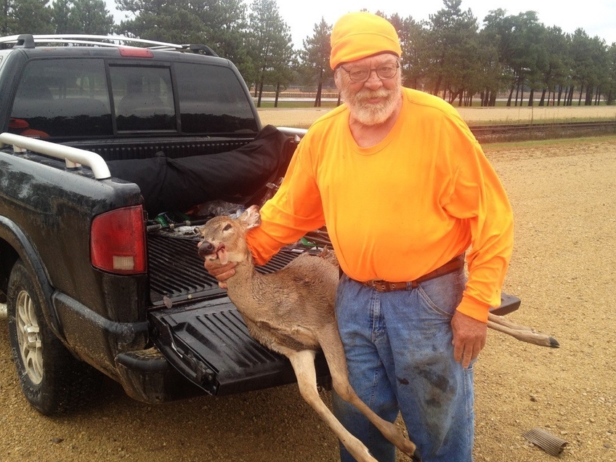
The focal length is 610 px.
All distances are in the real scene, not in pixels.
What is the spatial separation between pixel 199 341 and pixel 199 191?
192 cm

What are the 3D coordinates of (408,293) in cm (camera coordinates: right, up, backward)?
(42, -26, -254)

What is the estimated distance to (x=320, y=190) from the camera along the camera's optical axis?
2.77 meters

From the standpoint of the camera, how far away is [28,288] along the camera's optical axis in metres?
3.72

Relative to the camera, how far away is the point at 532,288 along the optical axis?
637cm

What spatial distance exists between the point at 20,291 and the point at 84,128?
1.42 m

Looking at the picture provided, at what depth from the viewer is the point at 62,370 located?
12.0ft

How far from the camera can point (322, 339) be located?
9.55 ft

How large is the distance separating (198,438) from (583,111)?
202 feet

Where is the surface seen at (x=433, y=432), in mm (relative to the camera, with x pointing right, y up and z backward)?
(531, -853, -2578)

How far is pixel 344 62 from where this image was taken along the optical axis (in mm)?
2521

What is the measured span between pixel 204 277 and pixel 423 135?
5.74 feet

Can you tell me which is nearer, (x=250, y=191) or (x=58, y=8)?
(x=250, y=191)

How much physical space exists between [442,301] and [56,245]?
6.61 ft

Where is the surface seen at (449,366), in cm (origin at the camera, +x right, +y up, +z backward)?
(59, -56, -252)

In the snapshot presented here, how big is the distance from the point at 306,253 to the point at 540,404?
1.92 meters

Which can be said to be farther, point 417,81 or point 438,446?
point 417,81

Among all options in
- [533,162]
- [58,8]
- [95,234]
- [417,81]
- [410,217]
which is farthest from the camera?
[417,81]

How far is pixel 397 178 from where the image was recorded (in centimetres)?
245

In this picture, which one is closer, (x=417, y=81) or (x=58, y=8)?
(x=58, y=8)

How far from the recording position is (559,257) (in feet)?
24.6

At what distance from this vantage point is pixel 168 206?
15.1ft

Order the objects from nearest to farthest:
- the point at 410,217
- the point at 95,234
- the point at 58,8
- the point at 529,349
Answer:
1. the point at 410,217
2. the point at 95,234
3. the point at 529,349
4. the point at 58,8
